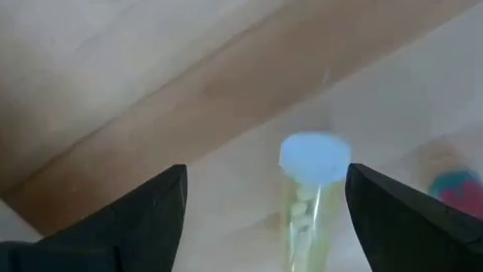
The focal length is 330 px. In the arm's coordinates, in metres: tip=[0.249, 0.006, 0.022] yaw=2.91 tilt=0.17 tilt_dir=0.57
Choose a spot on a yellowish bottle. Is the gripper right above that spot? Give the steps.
Yellowish bottle: pixel (315, 152)
Spot straight below the gripper: (274, 125)
Gap right in the image: about 0.017 m
Gap up in the image: about -0.006 m
Image right, in the arm's axes = (cos(yaw), sin(yaw)) = (cos(2.91), sin(2.91)) = (-0.973, 0.230)
Image up, in the arm's axes = (-sin(yaw), cos(yaw)) = (-0.230, -0.973)
Move = gap right * image right + gap up * image up = 0.017 * (-0.973, 0.230) + (-0.006) * (-0.230, -0.973) = (-0.015, 0.010) m
Goal = tip + move = (0.249, 0.006) + (-0.015, 0.010) = (0.234, 0.016) m
Length of the move = sqrt((-0.015)^2 + 0.010^2) = 0.018 m
Lined up (within 0.02 m)? 0.018 < 0.02, so yes
